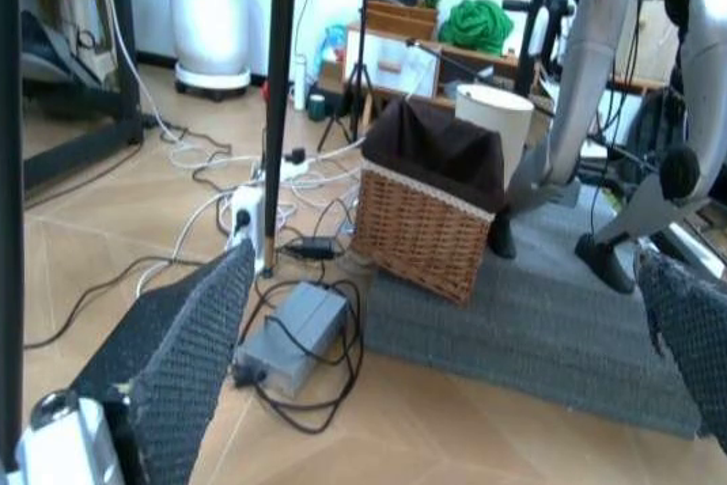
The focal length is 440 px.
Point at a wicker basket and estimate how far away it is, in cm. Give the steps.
Pixel: (426, 235)
Endpoints: (359, 205), (480, 261)
Size in the image = sqrt((480 - 359)^2 + (261 - 205)^2) = 133 px
Real size: about 28.8 cm
Depth = focal length * real size / size in the image = 440 * 28.8 / 133 = 95.3 cm
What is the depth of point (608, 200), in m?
1.80
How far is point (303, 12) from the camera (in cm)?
252.5
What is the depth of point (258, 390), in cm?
86.6
